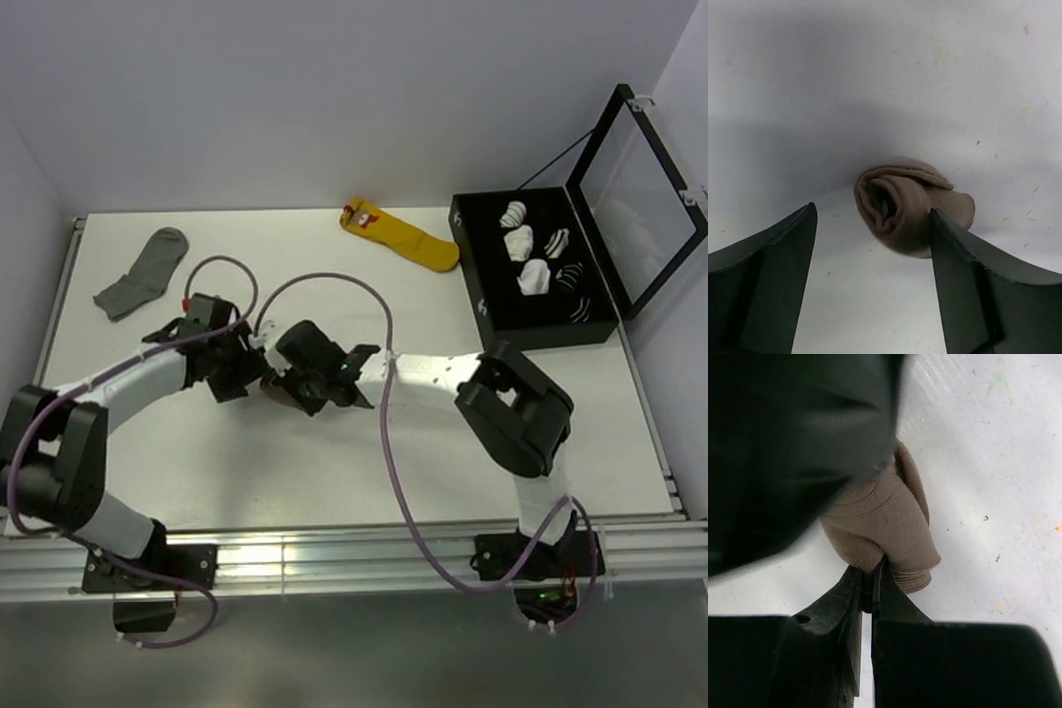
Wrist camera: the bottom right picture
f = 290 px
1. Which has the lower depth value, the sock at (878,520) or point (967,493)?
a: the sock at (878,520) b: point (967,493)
a: the sock at (878,520)
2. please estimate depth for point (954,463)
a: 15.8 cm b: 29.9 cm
a: 15.8 cm
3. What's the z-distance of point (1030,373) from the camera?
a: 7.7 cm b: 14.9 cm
b: 14.9 cm
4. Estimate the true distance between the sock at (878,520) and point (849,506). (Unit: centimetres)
1.3 cm
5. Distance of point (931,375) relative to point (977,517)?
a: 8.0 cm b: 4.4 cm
a: 8.0 cm
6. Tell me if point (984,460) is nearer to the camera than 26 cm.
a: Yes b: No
a: Yes
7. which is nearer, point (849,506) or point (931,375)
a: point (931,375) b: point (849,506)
b: point (849,506)
